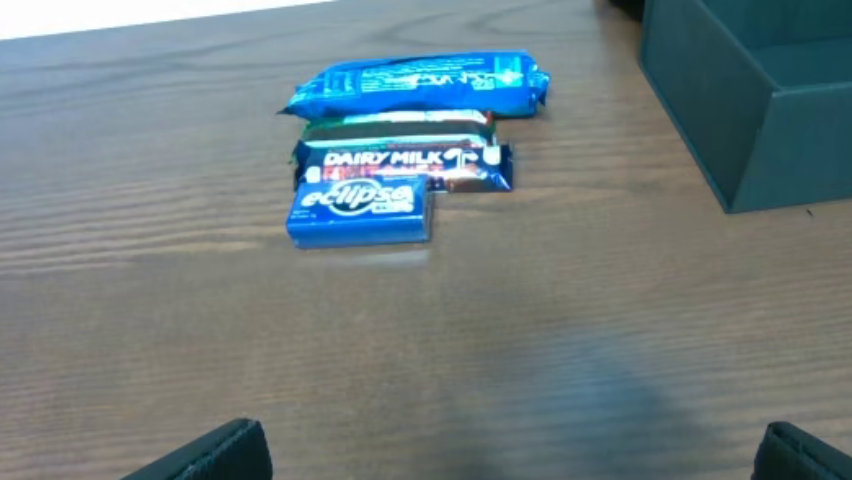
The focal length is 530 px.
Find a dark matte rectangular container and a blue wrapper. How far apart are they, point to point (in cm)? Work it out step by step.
Dark matte rectangular container: at (787, 59), depth ≈ 40.7 cm
Blue wrapper: at (490, 80), depth ≈ 35.2 cm
Offset in the image plane ≈ 23.1 cm
Depth offset = 40.7 − 35.2 = 5.5 cm
Total distance = √(offset in the image plane² + depth offset²) = √(23.1² + 5.5²) = 23.7 cm
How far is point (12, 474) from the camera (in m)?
0.23
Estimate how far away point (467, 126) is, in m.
0.35
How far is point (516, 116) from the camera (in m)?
0.39
